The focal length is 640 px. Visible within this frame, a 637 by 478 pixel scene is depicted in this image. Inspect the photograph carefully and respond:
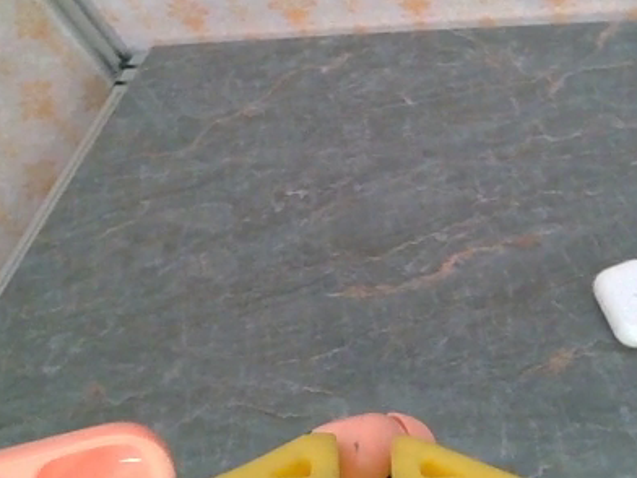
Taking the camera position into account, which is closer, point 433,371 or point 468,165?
point 433,371

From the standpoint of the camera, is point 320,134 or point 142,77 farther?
point 142,77

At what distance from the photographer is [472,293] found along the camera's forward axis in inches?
18.59

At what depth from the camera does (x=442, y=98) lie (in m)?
0.59

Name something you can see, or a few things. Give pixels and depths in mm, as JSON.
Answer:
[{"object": "coral earbud", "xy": [366, 460], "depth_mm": 93}, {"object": "grey table", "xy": [460, 169], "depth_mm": 539}]

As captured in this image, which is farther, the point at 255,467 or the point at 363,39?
the point at 363,39

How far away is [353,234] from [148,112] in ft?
1.11

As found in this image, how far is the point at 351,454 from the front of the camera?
93mm

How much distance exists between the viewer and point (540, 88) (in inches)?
21.91

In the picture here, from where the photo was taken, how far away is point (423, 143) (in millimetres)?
571

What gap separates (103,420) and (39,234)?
0.25 m

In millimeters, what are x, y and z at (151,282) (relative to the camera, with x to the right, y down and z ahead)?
(-152, 39, 599)

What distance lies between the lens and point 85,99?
2.797 ft

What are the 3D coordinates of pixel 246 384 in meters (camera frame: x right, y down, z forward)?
(-0.055, 0.113, 0.502)

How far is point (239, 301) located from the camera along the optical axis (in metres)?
0.55

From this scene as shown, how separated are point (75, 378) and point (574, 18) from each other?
1.856 feet

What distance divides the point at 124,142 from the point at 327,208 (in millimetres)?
292

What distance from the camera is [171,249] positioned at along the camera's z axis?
614mm
